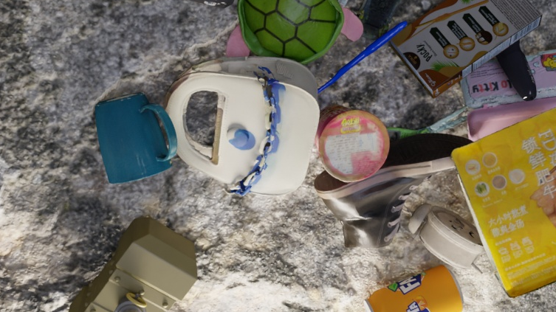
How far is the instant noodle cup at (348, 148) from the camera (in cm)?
93.5
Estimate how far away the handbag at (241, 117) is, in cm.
88.1
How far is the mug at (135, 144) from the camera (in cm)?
86.8
